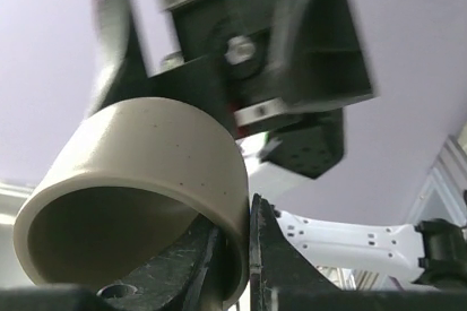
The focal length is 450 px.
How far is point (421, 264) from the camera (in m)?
0.563
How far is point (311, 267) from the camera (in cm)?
8.5
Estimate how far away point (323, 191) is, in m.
0.922
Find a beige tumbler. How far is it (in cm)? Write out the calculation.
Pixel: (147, 164)
Opposite edges: (39, 183), (248, 208)
Size in pixels = √((248 - 39)² + (208 - 183)²) = 210 px
Actual size ≈ 5.6 cm
Distance = focal length · actual size / size in pixels = 450 · 5.6 / 210 = 12.0 cm
